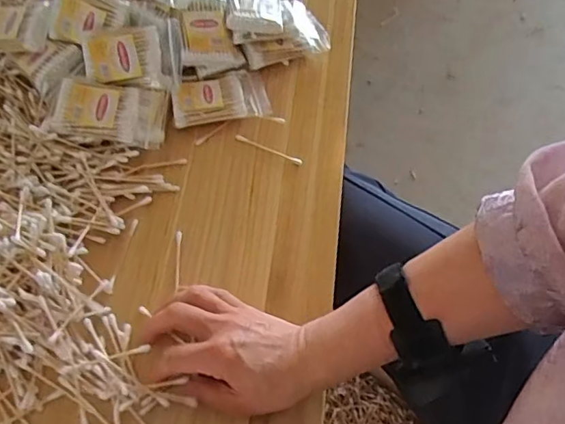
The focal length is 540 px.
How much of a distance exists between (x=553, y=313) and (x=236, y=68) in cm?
38.8

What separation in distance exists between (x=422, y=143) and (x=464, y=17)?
36.6cm

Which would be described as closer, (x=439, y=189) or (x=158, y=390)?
(x=158, y=390)

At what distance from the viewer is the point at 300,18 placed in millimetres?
586

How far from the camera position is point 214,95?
55.0 cm

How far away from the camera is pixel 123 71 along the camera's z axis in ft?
1.71

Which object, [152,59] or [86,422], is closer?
[86,422]

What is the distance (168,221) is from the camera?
0.50m

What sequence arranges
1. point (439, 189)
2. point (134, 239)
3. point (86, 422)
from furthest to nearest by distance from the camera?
point (439, 189)
point (134, 239)
point (86, 422)

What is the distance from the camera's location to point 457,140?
1157 mm

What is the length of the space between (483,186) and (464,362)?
2.583ft

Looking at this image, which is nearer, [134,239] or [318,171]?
[134,239]

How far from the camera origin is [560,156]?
1.138ft

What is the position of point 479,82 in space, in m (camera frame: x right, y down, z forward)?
(0.445, -0.293, 1.220)

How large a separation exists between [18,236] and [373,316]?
0.943 ft

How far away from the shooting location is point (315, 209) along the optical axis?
0.53 metres

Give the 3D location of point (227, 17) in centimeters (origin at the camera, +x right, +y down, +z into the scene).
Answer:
(-5.7, -19.9, 55.2)

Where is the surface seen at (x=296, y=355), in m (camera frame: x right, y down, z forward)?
(0.010, 0.105, 0.395)

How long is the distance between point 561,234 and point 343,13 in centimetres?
41.7

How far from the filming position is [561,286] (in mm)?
318

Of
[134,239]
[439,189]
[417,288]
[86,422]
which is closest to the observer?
[417,288]

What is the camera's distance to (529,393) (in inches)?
11.47

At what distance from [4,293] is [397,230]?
34.8 centimetres
